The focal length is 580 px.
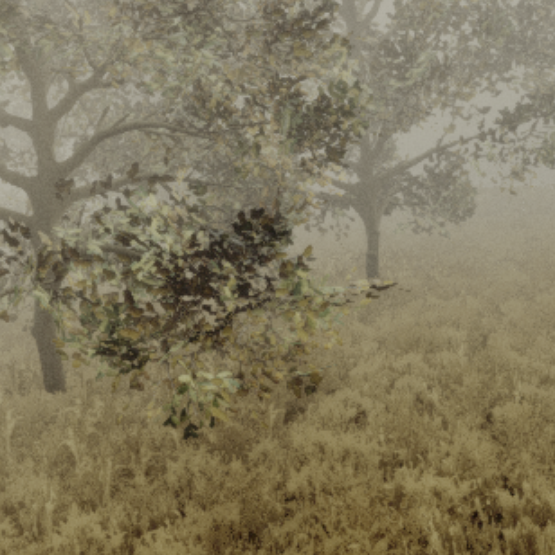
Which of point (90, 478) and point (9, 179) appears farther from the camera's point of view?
point (9, 179)

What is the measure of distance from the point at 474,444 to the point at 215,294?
2850 mm

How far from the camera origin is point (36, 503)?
18.6 ft

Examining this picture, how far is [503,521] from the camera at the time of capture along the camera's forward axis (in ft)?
16.8

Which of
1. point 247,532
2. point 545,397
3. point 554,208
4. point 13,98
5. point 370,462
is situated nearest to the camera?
point 247,532

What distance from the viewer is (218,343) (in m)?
5.26

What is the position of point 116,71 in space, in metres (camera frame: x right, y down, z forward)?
(-1.78, -2.31, 6.18)

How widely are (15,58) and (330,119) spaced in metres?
3.76

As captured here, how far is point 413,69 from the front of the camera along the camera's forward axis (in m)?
9.21

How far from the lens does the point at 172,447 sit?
21.5 feet

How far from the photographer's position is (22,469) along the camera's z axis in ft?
20.8

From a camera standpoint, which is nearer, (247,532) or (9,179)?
(247,532)

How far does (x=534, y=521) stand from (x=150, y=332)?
4.01 m

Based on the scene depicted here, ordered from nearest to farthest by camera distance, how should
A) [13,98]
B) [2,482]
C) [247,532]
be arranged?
[247,532], [2,482], [13,98]

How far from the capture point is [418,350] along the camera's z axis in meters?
8.75

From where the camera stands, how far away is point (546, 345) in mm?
8812

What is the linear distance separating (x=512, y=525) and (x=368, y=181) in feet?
30.0

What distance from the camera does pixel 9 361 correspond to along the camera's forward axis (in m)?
11.0

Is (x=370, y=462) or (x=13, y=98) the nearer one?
(x=370, y=462)

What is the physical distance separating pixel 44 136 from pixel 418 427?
6.35 metres

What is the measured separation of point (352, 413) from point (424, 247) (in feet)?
39.9

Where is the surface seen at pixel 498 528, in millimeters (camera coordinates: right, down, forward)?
(1811, 2016, 4977)

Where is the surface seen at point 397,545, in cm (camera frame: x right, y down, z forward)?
(94, 204, 476)
